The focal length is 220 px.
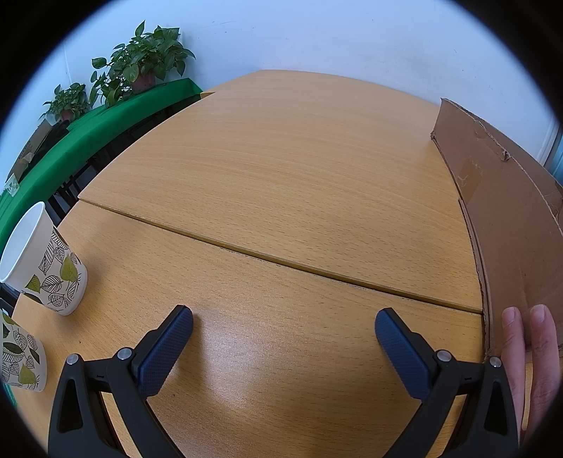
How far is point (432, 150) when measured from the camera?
232 mm

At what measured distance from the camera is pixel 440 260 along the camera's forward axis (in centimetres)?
12.8

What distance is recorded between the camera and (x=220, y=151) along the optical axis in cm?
20.8

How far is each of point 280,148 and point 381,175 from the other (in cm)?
10.5

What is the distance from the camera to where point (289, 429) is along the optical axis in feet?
0.246

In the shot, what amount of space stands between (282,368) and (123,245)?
0.149 metres

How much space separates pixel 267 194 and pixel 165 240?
0.086 metres

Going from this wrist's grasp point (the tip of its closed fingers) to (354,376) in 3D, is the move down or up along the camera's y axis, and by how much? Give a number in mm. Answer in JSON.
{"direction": "down", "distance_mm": 32}

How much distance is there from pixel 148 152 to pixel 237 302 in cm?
23.7

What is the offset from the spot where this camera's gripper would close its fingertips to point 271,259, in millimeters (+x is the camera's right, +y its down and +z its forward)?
(-7, -25, 2)

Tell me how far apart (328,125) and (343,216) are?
0.167 m

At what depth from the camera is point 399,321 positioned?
8.5 centimetres

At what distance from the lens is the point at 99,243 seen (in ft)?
0.463

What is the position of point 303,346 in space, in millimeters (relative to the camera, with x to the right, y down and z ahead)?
(11, 52, 103)

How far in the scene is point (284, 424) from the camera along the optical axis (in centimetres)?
7.7

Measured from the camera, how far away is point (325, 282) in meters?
0.124

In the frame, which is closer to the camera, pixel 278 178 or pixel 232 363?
pixel 232 363

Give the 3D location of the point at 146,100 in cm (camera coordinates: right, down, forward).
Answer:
(-50.6, -53.4, 54.7)

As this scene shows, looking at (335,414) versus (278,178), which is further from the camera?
(278,178)

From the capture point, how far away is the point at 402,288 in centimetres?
11.8

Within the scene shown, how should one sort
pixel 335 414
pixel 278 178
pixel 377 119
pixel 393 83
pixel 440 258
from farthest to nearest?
1. pixel 393 83
2. pixel 377 119
3. pixel 278 178
4. pixel 440 258
5. pixel 335 414

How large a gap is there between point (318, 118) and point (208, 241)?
23.4 cm

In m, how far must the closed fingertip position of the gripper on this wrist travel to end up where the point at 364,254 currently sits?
0.060

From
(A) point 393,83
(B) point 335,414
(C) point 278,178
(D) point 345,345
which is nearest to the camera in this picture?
(B) point 335,414

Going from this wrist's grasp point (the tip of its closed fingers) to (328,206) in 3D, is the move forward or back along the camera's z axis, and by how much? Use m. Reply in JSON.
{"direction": "forward", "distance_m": 0.027}

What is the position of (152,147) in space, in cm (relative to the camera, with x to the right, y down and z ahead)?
(-17.3, -12.9, 22.9)

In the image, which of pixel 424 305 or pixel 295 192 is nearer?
pixel 424 305
